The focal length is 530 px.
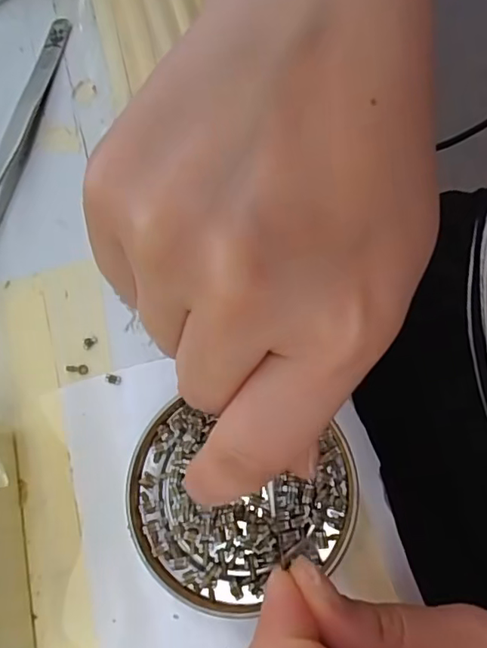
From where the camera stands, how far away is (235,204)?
98mm

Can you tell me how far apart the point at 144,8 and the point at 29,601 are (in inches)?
10.41

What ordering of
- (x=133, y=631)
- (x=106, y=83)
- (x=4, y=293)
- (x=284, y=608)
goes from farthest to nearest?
1. (x=106, y=83)
2. (x=4, y=293)
3. (x=133, y=631)
4. (x=284, y=608)

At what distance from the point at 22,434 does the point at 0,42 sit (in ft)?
0.642

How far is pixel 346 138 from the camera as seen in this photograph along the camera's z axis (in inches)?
4.01

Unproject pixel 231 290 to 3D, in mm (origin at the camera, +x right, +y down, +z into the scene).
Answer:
(-2, -6, 98)

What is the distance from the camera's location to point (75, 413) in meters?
0.208

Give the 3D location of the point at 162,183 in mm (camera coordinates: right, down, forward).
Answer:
(-16, -27, 102)

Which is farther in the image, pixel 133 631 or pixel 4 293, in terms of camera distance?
pixel 4 293

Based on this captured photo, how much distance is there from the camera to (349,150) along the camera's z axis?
0.332 ft

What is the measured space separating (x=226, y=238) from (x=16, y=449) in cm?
14.9

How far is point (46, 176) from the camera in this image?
24.0 cm

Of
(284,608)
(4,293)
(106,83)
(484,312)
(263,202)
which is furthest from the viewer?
(484,312)

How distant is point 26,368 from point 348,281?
0.160 m

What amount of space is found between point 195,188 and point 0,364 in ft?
0.495

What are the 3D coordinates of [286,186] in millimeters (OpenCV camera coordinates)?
(8, -26, 98)

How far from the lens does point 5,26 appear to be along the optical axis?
26.6 cm

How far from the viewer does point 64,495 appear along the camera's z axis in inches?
7.83

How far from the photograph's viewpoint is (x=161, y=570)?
18.3 centimetres

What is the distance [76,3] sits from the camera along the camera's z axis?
0.887 feet

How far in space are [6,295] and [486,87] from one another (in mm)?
375

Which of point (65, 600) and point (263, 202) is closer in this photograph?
point (263, 202)

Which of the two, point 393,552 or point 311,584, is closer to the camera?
point 311,584
